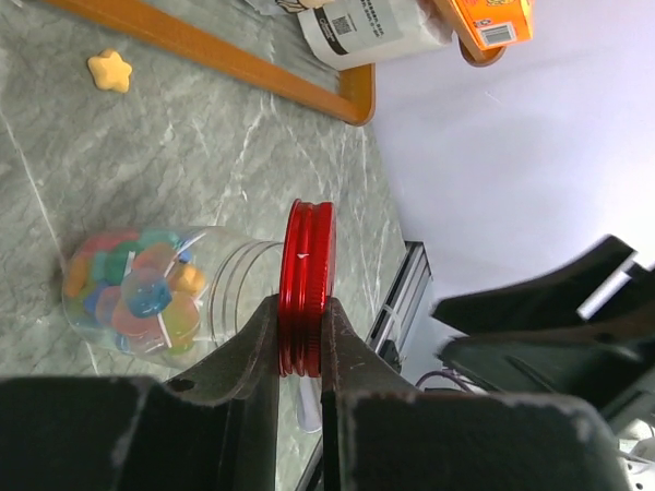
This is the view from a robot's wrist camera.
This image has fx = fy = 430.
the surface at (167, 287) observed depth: 19.9 cm
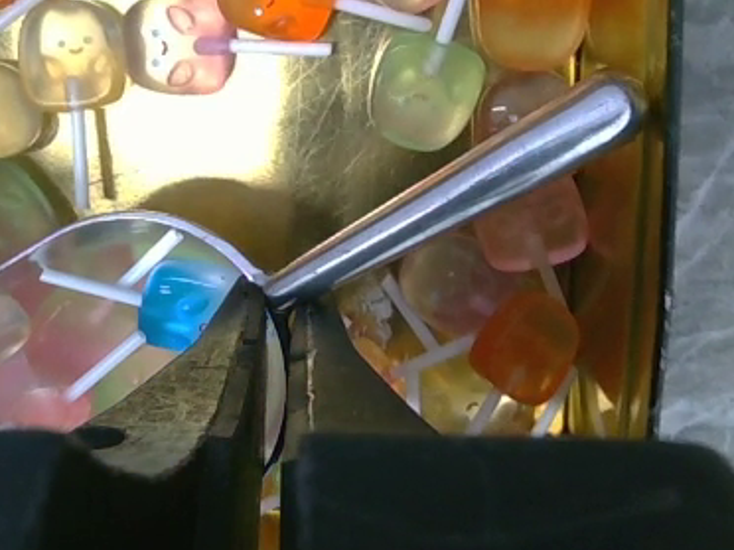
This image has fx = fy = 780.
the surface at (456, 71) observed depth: 14.4 cm
